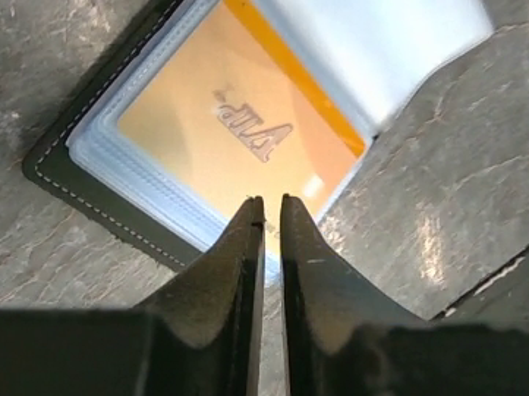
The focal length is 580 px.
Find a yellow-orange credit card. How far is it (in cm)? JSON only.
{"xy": [235, 119], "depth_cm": 18.1}
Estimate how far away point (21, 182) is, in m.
0.160
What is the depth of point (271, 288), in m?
0.228
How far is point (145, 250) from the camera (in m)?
0.184
